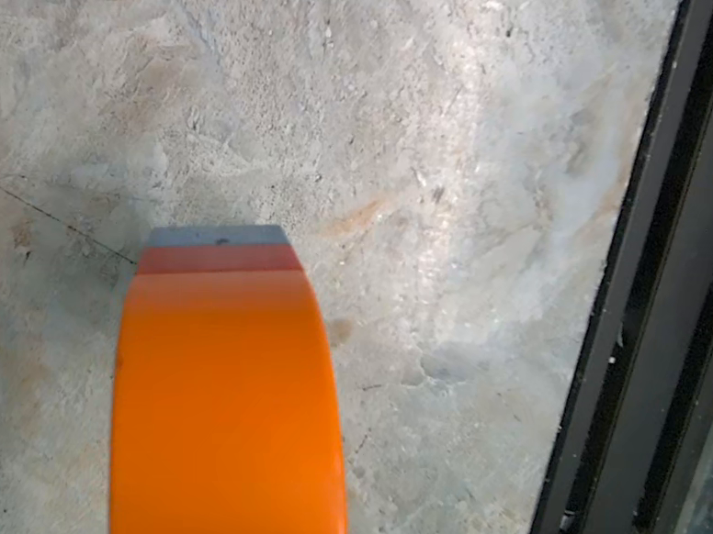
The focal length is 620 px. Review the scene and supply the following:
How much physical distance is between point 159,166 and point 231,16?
5.3 centimetres

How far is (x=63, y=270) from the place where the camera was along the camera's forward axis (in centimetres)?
20.8

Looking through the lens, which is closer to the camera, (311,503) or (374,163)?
(311,503)

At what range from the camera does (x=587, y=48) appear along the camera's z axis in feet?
0.75

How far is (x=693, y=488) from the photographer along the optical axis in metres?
0.29

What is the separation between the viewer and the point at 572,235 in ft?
0.82

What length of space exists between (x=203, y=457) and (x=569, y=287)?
20.1 cm

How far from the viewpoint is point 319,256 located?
0.23 meters

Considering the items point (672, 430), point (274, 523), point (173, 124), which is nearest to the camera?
point (274, 523)

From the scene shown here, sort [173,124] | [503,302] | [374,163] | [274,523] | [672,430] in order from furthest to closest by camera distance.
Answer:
[672,430] → [503,302] → [374,163] → [173,124] → [274,523]

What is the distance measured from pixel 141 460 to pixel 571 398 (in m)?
0.22

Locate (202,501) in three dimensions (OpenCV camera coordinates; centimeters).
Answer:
(-2.0, 2.8, 8.0)

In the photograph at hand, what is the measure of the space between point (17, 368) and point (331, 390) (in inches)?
6.98

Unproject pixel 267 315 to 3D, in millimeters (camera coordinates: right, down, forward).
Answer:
(-14, 7, 95)

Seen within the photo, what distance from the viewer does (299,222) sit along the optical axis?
0.731 ft

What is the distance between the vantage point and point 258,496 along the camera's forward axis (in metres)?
0.08

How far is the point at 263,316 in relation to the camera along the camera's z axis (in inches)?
3.72

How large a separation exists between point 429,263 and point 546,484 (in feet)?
0.35

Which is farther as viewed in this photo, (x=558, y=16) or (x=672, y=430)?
(x=672, y=430)

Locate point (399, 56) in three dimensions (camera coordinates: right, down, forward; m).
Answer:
(0.013, -0.067, 0.213)

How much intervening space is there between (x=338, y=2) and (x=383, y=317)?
0.354 ft

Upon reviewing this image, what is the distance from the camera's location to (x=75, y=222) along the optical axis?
0.668ft
